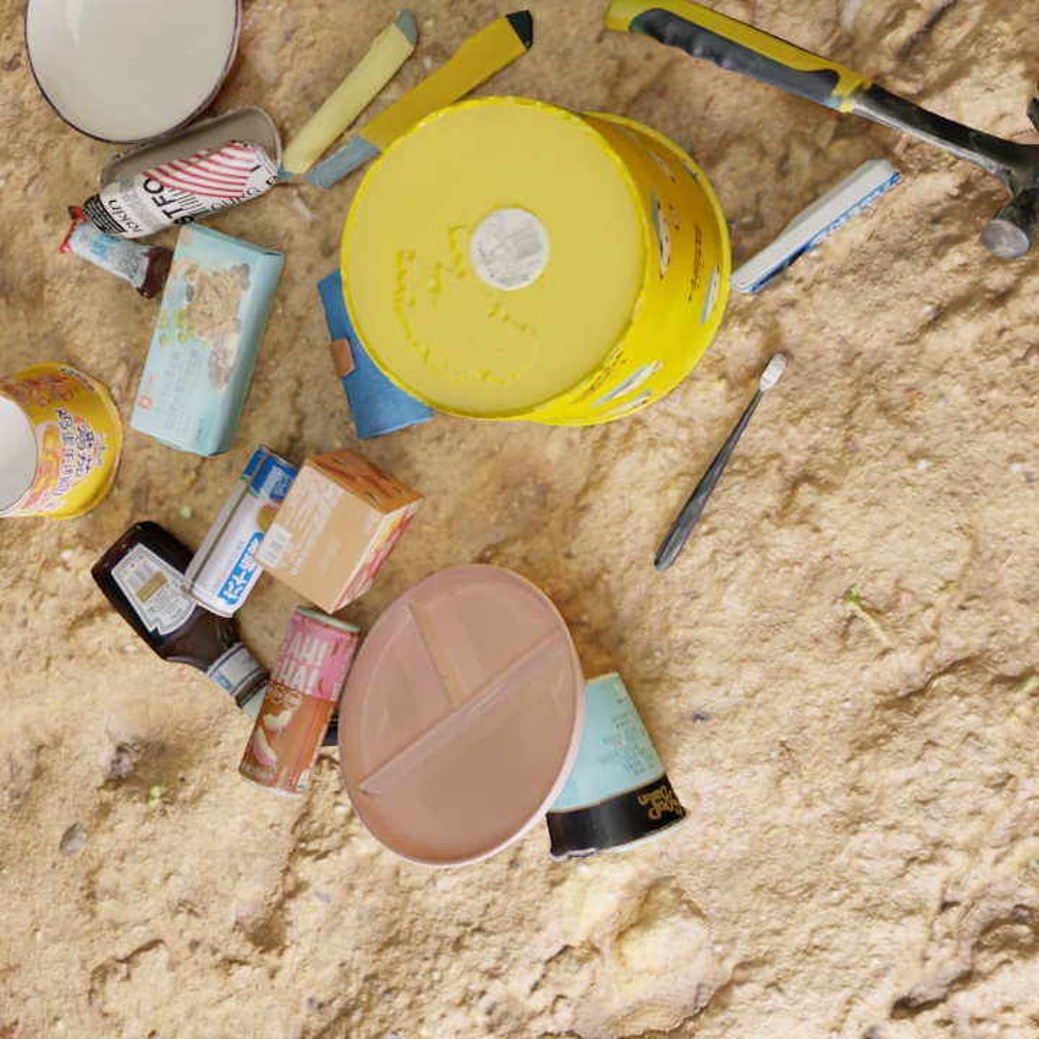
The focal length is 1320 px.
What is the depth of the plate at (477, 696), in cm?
99.8
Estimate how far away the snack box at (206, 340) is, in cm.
106.9
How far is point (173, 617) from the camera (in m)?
1.10
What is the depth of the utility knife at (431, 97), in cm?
99.7
